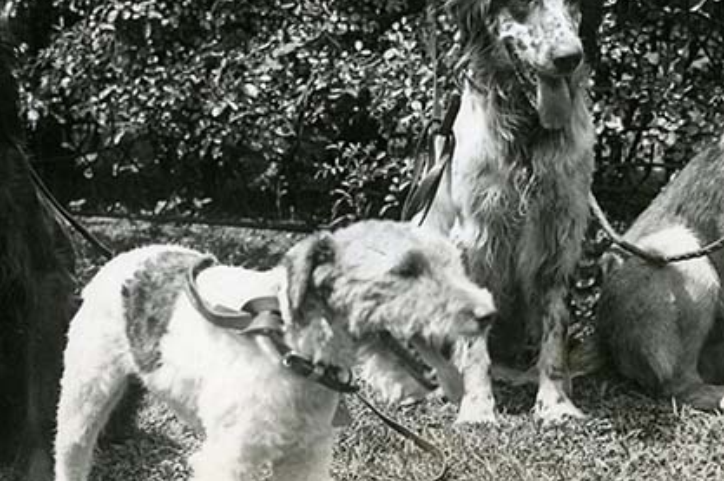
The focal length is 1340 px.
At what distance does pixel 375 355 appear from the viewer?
3287 millimetres

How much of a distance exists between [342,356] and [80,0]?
4.78m

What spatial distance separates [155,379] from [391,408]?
1.80 metres

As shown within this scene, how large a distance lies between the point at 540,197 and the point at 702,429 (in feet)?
3.70

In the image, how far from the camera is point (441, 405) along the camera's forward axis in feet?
18.6

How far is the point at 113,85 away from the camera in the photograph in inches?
295

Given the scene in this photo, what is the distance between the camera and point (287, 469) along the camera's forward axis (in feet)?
11.7

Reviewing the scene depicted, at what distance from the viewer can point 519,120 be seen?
5.41 m

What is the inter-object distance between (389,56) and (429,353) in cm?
366

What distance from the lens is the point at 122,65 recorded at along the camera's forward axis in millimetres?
7454

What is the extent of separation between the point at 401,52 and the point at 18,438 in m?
2.81

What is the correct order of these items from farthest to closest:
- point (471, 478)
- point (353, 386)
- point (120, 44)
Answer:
point (120, 44), point (471, 478), point (353, 386)

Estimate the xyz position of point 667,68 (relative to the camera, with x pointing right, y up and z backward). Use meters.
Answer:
(1.50, 0.84, -6.54)

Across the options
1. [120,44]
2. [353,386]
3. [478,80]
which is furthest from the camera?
[120,44]

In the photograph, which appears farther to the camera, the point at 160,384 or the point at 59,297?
the point at 59,297

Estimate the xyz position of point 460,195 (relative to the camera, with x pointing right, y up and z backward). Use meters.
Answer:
(0.41, 0.19, -5.50)

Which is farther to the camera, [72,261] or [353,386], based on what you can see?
[72,261]

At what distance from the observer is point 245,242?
8.20 meters

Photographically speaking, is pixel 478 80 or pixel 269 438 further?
pixel 478 80

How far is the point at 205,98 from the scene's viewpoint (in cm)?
730

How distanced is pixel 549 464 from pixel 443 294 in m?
1.92

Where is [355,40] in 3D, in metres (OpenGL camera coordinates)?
(-0.04, 1.05, -7.10)

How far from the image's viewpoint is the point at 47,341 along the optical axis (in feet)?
15.4
